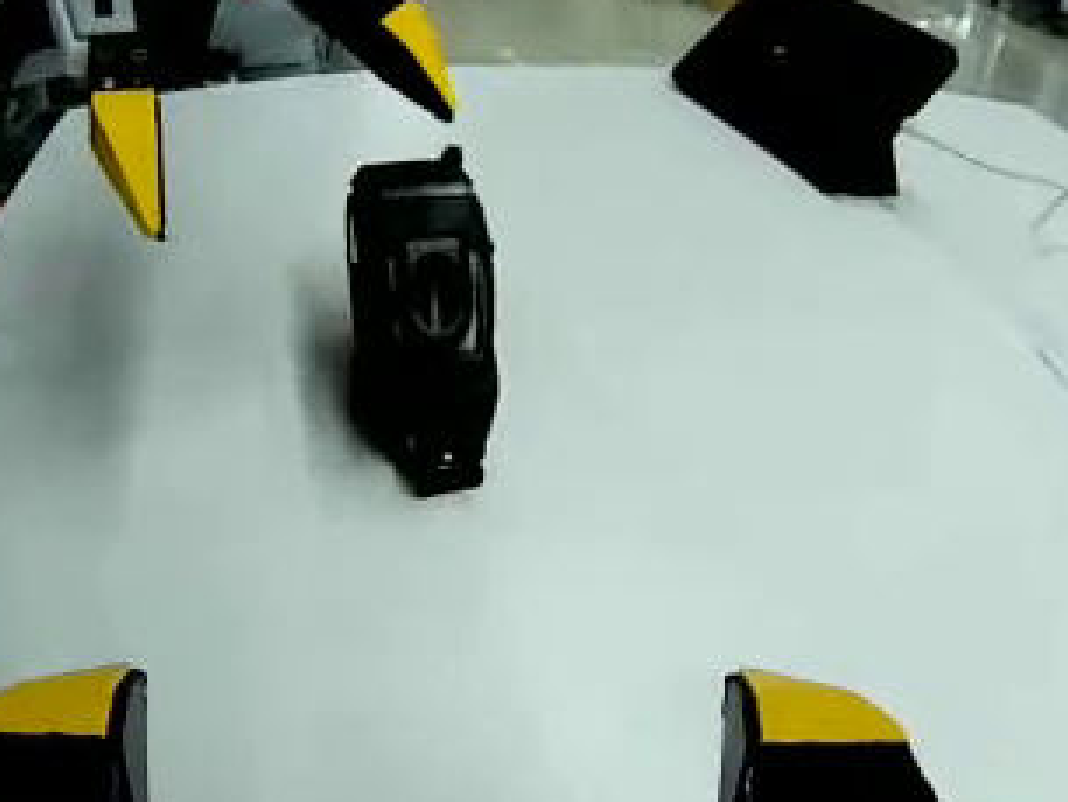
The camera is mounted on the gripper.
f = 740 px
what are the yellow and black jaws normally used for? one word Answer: gripping
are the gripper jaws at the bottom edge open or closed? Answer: wide open
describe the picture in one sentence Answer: A white tabletop with a chunky black device standing near the middle, a black angular object at the back right, and yellow-and-black gripper fingers at the top left and along the bottom edge.
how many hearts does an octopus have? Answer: three
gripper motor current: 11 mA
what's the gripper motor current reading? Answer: 11 mA
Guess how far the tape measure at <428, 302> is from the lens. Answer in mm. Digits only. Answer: 233
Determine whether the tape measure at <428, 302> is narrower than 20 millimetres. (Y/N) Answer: N
